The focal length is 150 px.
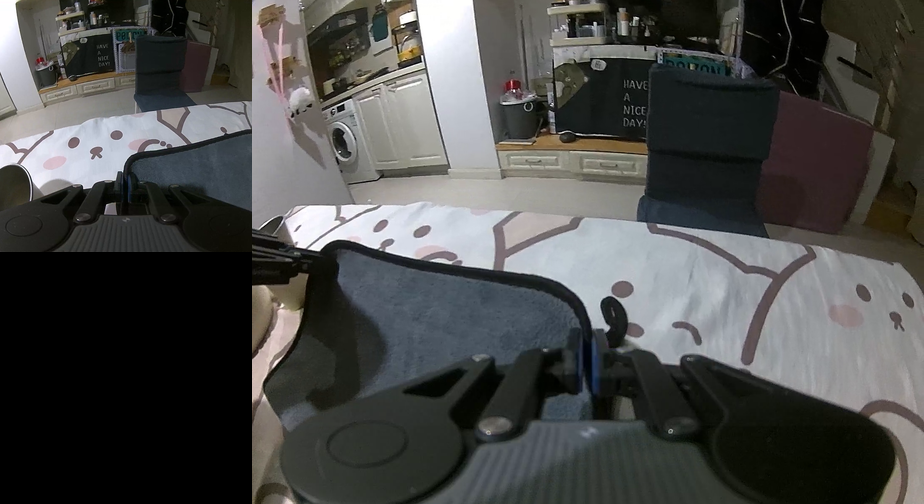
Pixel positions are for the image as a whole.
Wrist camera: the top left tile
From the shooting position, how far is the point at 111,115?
1.525 meters

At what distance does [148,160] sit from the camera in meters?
0.182

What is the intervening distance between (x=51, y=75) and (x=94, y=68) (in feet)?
1.795

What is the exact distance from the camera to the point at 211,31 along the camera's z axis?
1.478 metres

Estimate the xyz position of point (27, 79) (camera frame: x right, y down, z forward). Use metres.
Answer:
(-1.190, -0.607, 1.413)

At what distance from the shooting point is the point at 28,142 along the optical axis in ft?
0.929

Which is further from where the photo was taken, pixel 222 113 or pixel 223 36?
pixel 223 36

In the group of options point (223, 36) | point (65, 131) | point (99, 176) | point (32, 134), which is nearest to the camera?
point (99, 176)

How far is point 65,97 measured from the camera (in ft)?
5.707

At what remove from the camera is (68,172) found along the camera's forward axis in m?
0.230

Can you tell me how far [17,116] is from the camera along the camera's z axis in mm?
1640

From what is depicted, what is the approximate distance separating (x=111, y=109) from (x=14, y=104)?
1375 mm

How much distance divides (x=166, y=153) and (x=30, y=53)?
1.927m

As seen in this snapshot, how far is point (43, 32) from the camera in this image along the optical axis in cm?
145.5

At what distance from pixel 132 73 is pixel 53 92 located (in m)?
1.021

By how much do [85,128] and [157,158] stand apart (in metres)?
0.181

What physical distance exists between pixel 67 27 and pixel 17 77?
2.750 feet

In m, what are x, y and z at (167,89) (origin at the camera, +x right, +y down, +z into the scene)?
(0.307, -0.277, 1.040)

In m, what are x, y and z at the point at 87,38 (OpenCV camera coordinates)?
(-0.433, -1.023, 1.423)

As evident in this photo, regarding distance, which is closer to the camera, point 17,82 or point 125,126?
point 125,126

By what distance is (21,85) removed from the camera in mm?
1426

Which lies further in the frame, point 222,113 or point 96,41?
point 96,41

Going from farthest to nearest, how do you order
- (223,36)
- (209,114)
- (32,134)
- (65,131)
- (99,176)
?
(223,36)
(32,134)
(209,114)
(65,131)
(99,176)
